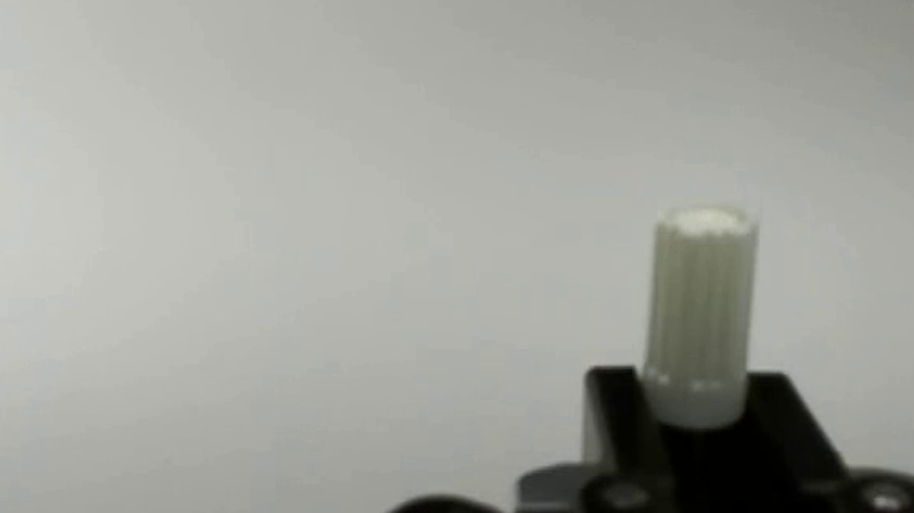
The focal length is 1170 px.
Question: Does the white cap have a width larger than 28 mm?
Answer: no

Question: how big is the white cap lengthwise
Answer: 32 mm

